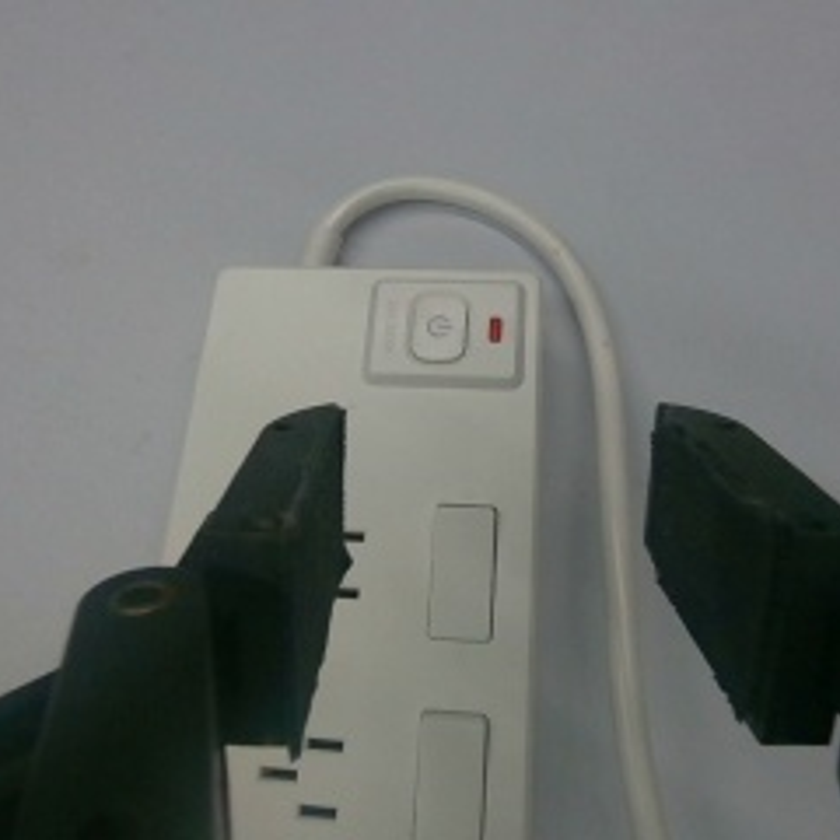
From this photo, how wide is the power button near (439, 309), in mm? Approximately 14 millimeters.
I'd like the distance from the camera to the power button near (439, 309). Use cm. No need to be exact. 19 centimeters, roughly.
